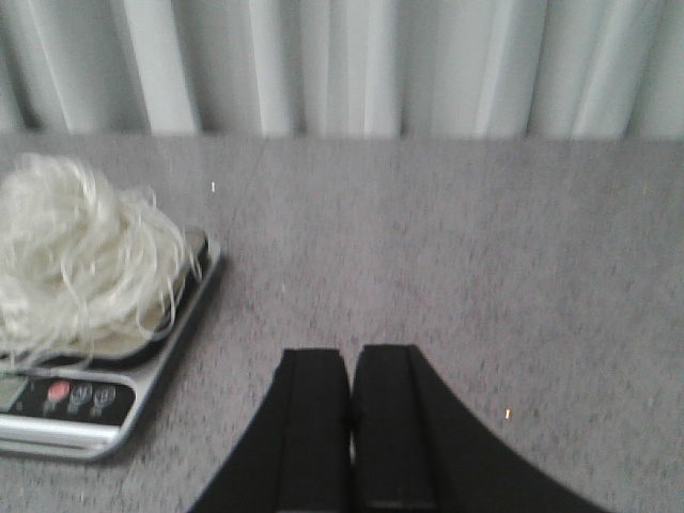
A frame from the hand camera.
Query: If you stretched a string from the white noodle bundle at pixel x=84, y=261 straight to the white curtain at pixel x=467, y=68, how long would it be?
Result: 497 mm
